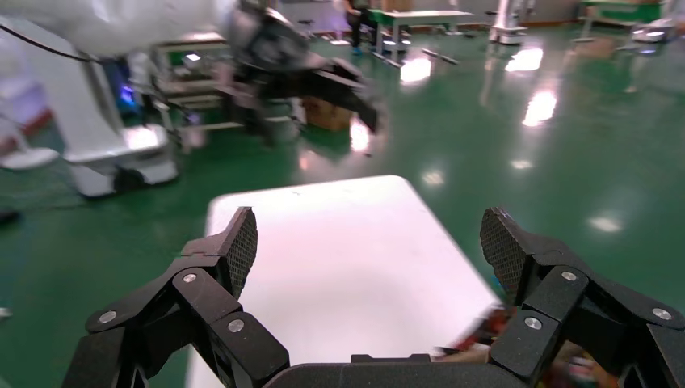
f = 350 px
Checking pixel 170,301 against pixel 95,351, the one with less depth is pixel 95,351.
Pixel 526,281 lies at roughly 0.116 metres from the camera.
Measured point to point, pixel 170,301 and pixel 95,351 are 0.024 metres apart.
